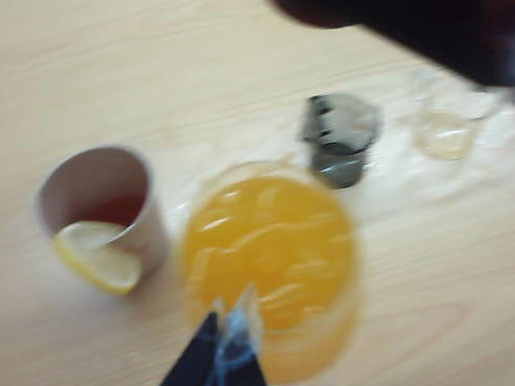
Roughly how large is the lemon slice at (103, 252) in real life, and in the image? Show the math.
Actual size ≈ 5.3 cm
Edges: (68, 226), (139, 279)
Apparent size = sqrt((139 - 68)^2 + (279 - 226)^2) = 89 px
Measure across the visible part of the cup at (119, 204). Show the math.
Actual size ≈ 8.0 cm
Edges: (49, 174), (162, 223)
Apparent size = sqrt((162 - 49)^2 + (223 - 174)^2) = 123 px
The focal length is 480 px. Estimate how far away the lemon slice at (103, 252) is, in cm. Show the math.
Distance = focal length * actual size / apparent size = 480 * 5.3 / 89 = 28.6 cm
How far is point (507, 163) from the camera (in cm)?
40.8
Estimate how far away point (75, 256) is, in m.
0.266
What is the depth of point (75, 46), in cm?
51.5
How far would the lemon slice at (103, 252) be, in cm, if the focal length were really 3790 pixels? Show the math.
Distance = focal length * actual size / apparent size = 3790 * 5.3 / 89 = 225.7 cm
